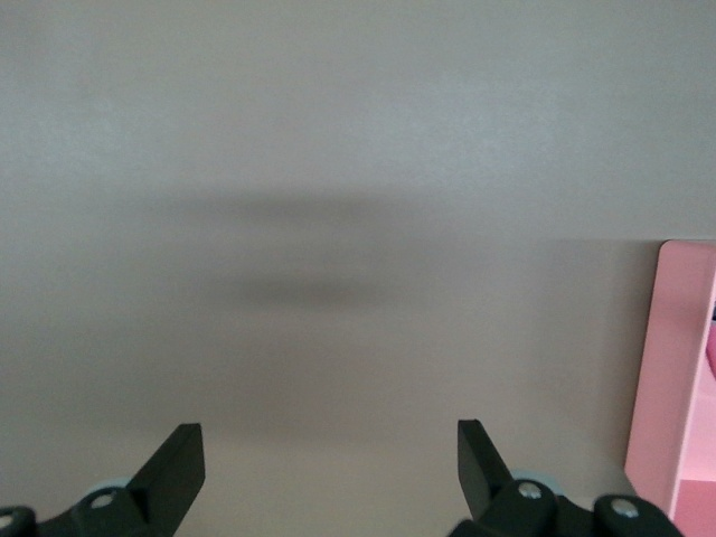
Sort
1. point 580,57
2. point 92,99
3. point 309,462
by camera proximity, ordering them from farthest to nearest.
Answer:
point 309,462 > point 92,99 > point 580,57

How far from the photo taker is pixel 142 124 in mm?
492

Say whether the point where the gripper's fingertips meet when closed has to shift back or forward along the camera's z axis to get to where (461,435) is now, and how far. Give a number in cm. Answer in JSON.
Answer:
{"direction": "back", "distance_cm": 2.2}

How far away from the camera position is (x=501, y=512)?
0.317 ft

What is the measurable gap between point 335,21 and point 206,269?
12.35 inches

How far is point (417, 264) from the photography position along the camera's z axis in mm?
503

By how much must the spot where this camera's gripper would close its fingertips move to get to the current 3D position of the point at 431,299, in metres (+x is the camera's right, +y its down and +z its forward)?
(0.094, -0.026, 0.347)

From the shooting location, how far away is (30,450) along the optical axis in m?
0.599

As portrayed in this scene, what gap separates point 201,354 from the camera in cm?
54.9

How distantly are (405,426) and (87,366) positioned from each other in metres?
0.423

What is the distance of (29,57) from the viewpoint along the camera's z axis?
48.5 cm

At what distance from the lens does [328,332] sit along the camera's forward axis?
0.530 m

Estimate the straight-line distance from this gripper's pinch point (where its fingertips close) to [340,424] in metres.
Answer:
0.416

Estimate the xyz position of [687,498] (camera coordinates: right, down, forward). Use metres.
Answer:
(0.392, 0.274, 0.516)

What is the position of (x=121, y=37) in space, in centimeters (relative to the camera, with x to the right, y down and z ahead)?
(-26.4, -25.7, 47.3)

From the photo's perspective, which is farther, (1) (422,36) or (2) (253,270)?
(2) (253,270)

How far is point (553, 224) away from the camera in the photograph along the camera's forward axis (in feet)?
1.578

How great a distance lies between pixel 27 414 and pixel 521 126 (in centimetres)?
73.3

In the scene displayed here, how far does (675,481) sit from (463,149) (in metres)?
0.406

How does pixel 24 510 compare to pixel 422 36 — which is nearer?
pixel 24 510

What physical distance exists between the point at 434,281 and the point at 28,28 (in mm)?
536

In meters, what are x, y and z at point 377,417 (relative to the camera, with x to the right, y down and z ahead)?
(0.021, 0.188, 0.549)

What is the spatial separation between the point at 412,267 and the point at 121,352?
0.390 meters

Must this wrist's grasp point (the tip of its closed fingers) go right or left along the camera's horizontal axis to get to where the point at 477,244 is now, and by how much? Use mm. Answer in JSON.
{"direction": "right", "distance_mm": 143}

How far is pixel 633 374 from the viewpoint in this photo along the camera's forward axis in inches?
20.11

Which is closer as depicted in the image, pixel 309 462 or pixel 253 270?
pixel 253 270

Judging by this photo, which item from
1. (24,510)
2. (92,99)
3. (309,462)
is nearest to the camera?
(24,510)
